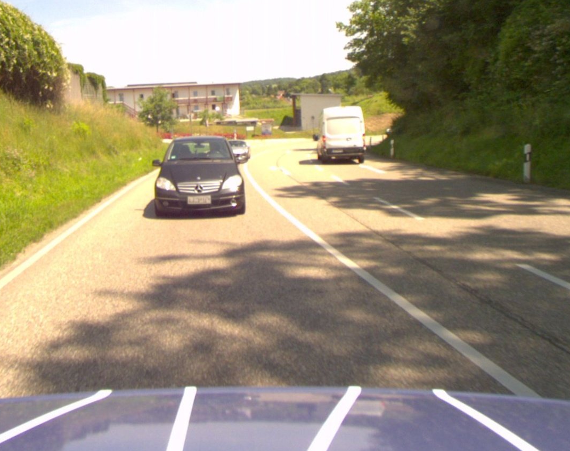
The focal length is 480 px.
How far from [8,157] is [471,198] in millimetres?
11576

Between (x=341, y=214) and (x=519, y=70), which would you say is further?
(x=519, y=70)

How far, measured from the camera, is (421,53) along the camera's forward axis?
32.1m

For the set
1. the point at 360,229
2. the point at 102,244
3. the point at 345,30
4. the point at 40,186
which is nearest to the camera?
the point at 102,244

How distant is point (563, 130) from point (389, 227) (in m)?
10.7

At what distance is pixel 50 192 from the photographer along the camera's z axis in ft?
40.7

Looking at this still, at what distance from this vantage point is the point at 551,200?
455 inches

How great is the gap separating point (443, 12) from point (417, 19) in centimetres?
139

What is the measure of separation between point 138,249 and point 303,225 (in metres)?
3.11

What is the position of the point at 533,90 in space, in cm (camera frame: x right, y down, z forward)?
(926, -535, 2032)

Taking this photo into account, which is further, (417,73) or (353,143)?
(417,73)

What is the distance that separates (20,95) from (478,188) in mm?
17709

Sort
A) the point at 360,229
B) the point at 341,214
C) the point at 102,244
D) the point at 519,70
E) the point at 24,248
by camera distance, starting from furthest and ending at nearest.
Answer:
1. the point at 519,70
2. the point at 341,214
3. the point at 360,229
4. the point at 102,244
5. the point at 24,248

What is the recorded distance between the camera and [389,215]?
9924mm

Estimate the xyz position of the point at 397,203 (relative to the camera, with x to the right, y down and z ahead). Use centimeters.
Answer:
(230, -55, 1137)

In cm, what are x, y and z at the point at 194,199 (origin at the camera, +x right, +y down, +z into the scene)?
(-195, -54, 993)

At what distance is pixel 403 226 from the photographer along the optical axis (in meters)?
8.79

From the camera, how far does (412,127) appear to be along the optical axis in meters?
32.6

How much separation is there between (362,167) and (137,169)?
9.92m

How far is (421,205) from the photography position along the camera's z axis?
36.1 ft

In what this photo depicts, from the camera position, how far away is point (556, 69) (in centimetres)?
1936

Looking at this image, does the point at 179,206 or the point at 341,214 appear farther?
the point at 341,214

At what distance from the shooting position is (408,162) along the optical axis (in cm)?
2376
